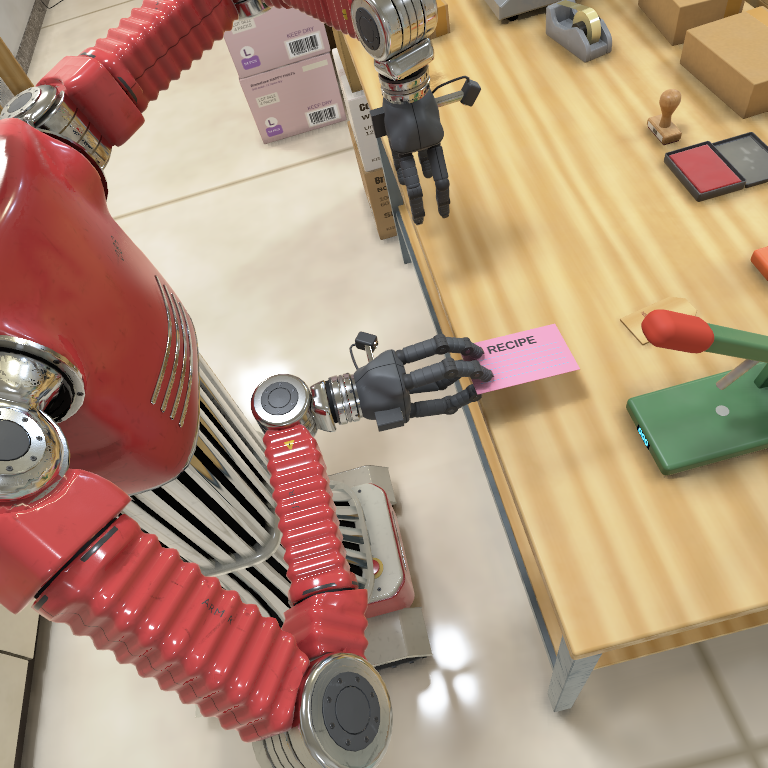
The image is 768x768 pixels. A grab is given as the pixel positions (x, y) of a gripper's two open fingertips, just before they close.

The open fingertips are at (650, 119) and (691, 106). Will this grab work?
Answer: Yes

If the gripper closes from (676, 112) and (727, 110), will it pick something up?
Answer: No

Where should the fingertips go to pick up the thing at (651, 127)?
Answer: [[652, 113], [682, 104]]

